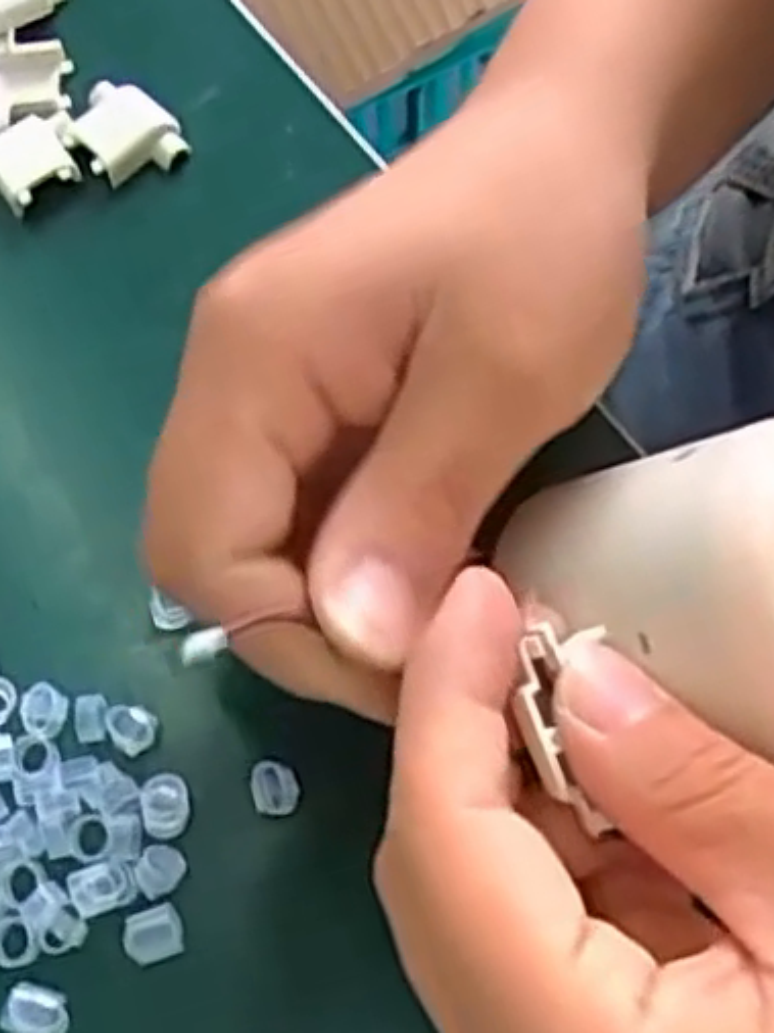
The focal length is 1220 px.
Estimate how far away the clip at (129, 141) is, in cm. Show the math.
Edges: (99, 81), (187, 154)
Actual size ≈ 2.8 cm
Size in the image = sqrt((187 - 99)^2 + (154 - 81)^2) = 114 px
Depth = focal length * actual size / size in the image = 1220 * 2.8 / 114 = 30.0 cm
